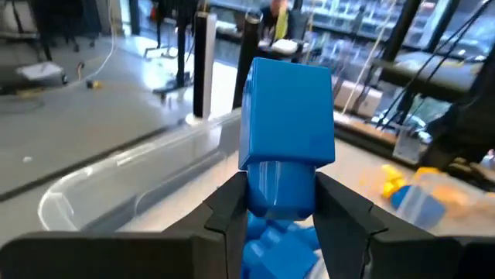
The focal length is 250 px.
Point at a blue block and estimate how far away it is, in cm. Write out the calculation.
Pixel: (288, 142)
Edge pixels: (283, 218), (292, 63)
Size in pixels = sqrt((292 - 283)**2 + (218 - 63)**2) = 155 px
Real size ~ 5.9 cm
Depth = focal length * real size / size in pixels = 250 * 5.9 / 155 = 9.5 cm
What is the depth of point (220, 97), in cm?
284.4
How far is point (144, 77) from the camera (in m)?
3.078
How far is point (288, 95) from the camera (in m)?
0.094
